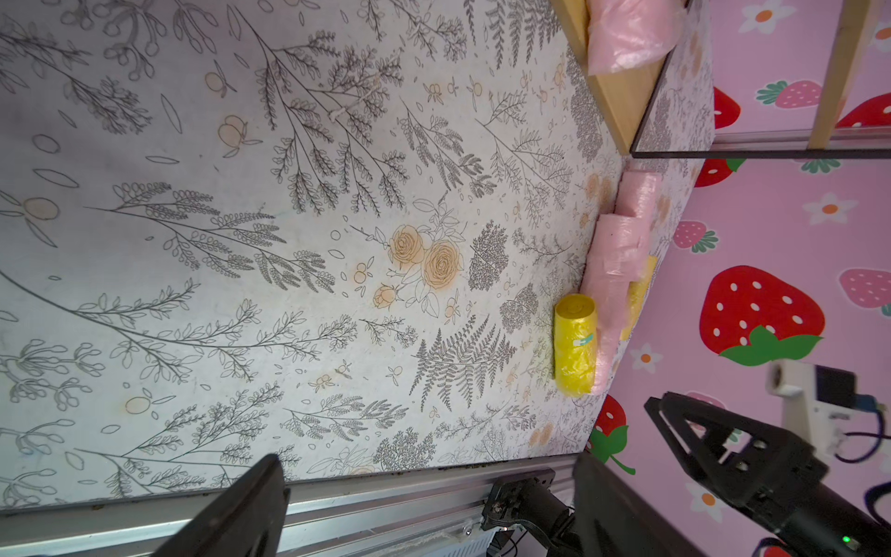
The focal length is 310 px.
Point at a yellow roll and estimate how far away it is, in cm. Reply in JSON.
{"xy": [573, 312], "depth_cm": 38.3}
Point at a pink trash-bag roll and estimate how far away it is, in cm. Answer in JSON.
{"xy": [635, 29], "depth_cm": 25.0}
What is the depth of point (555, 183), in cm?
32.9
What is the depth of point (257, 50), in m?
0.145
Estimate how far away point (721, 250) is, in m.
0.644
